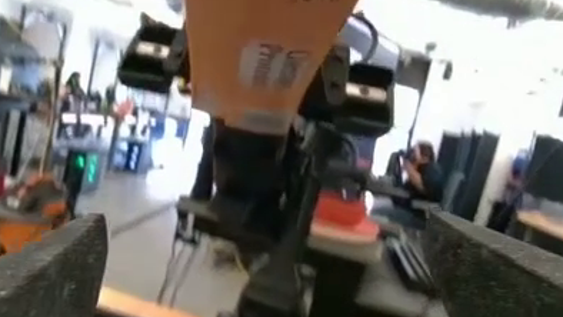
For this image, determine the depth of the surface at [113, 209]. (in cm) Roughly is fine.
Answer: 416
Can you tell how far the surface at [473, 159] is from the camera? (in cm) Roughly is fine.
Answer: 415
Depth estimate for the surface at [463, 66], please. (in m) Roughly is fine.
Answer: 4.58
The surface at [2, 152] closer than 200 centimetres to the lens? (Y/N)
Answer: N
